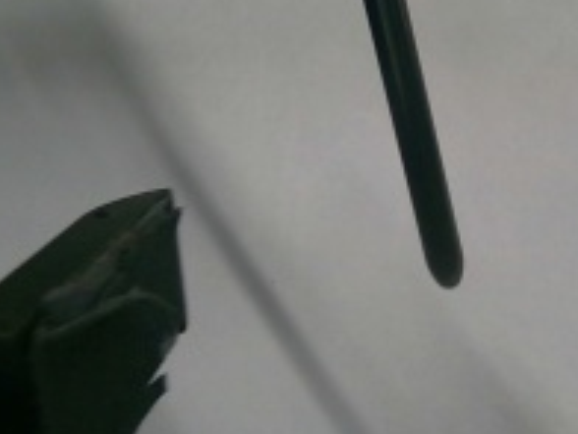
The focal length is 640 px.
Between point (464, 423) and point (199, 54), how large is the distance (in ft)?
0.527

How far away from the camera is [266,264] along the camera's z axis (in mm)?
192

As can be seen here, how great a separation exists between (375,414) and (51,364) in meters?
0.111

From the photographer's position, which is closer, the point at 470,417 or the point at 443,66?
the point at 470,417

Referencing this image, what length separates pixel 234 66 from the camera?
0.237 m

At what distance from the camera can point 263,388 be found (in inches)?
6.81

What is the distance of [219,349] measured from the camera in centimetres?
18.1

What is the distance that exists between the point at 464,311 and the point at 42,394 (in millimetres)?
127

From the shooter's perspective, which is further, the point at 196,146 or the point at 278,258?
the point at 196,146

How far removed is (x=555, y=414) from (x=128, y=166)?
15.2 cm

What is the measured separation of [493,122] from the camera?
20.2 cm

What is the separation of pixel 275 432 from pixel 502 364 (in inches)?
2.38

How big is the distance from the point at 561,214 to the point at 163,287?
0.134 m

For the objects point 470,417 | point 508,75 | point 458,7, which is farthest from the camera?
point 458,7

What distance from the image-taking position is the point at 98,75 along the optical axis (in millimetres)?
247

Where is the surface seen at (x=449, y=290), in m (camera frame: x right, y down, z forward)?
(0.045, 0.021, 0.175)

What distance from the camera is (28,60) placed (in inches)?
10.18

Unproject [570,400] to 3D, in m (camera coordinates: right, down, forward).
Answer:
(0.071, 0.046, 0.153)

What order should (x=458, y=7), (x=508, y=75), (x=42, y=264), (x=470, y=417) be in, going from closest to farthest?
(x=42, y=264), (x=470, y=417), (x=508, y=75), (x=458, y=7)

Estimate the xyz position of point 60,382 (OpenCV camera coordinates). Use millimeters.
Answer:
(-22, 16, 69)

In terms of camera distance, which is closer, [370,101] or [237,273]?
[237,273]

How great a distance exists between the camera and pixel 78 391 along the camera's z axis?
2.80 inches

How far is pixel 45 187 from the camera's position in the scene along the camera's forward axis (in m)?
0.224
